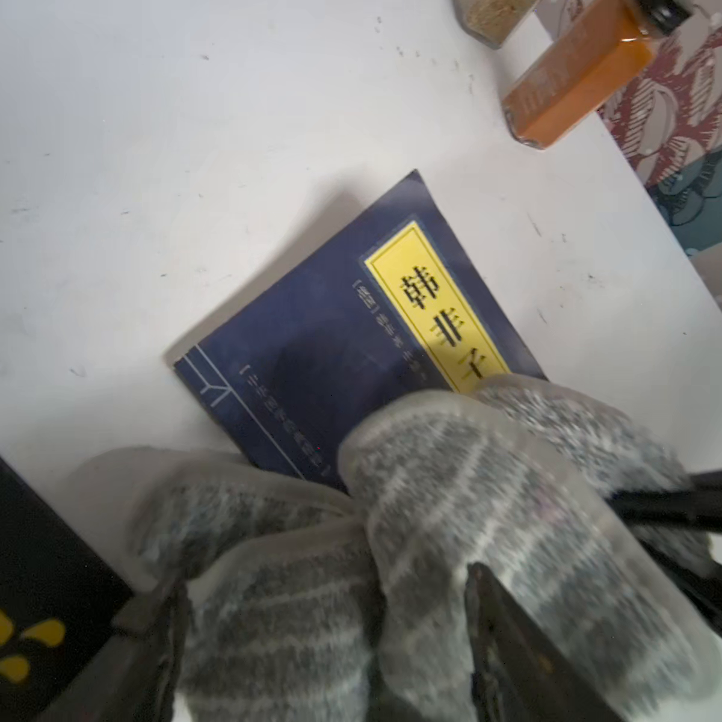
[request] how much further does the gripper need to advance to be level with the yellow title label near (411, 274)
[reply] 11.4 centimeters
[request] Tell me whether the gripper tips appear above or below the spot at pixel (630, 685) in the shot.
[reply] above
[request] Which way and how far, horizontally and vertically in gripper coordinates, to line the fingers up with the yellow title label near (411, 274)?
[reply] right 3.9 centimeters, up 3.7 centimeters
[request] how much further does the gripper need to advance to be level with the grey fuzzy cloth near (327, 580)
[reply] 1.3 centimeters
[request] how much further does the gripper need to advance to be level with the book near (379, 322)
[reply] 10.0 centimeters
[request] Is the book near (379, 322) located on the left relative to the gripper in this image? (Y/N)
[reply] N
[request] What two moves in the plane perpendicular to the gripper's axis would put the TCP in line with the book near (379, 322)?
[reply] right 2.4 centimeters, up 2.1 centimeters
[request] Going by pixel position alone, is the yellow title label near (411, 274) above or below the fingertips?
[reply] above
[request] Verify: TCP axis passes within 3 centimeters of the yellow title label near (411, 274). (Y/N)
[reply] N
